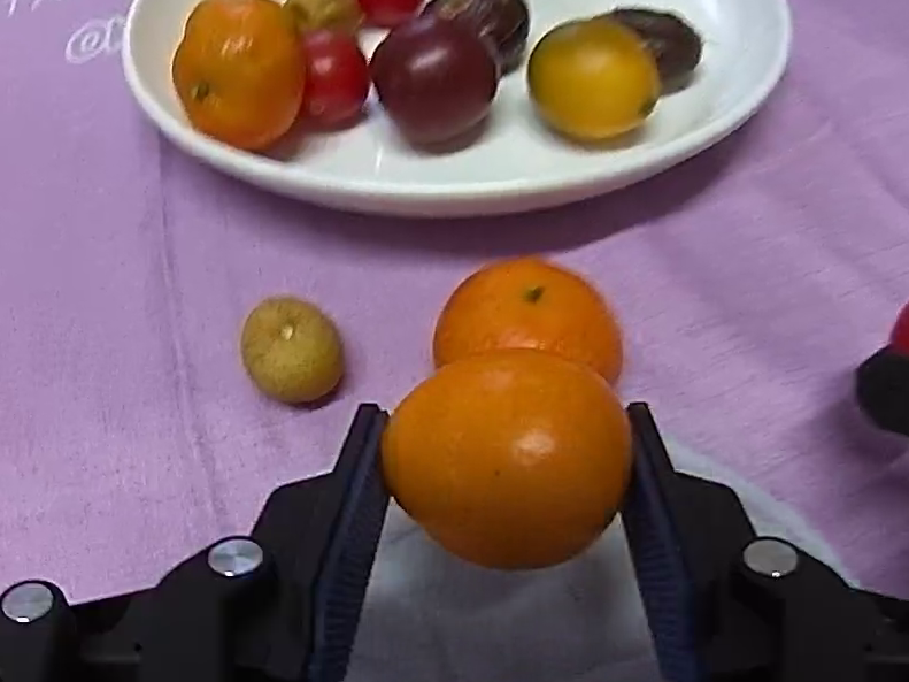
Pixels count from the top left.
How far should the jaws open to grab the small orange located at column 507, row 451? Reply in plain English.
A grasp on the small orange located at column 507, row 451 requires a jaw opening of about 3.5 centimeters.
